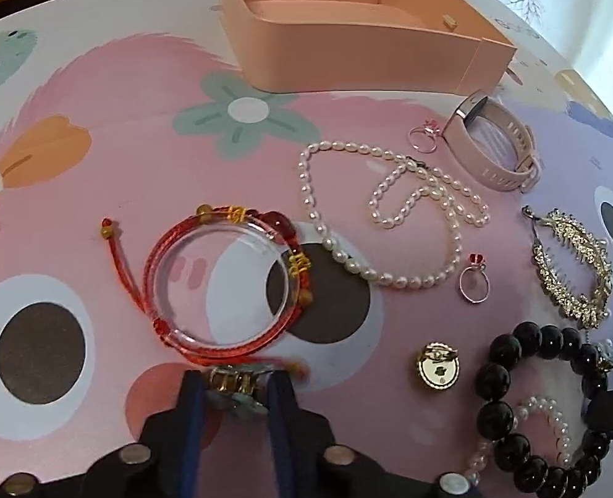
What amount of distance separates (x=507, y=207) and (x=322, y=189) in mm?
107

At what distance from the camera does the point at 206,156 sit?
0.169 m

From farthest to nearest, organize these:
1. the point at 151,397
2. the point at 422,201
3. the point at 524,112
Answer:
the point at 524,112, the point at 422,201, the point at 151,397

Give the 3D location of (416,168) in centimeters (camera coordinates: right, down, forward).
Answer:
(5.7, -4.1, 18.5)

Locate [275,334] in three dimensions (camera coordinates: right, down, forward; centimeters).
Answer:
(-1.1, 3.0, 13.0)

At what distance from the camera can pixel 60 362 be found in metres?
0.114

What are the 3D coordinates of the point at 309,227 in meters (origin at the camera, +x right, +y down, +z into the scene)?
(0.001, -0.009, 0.160)

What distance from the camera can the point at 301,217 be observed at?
16.1cm

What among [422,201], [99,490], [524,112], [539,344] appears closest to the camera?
[99,490]

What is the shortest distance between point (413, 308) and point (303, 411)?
0.242ft

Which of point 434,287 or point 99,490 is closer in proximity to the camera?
point 99,490

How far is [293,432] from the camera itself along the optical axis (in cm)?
8.6

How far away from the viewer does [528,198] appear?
200mm

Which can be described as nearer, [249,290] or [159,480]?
[159,480]

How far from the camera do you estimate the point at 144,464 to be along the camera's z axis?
0.212 feet

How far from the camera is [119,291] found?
132 millimetres

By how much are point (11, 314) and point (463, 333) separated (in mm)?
188

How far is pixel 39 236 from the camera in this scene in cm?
13.6

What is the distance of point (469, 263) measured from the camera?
0.167m

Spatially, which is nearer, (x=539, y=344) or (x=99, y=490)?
(x=99, y=490)

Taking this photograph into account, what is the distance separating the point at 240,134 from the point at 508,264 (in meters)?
0.146

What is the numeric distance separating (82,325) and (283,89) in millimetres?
156

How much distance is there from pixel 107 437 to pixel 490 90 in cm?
30.1
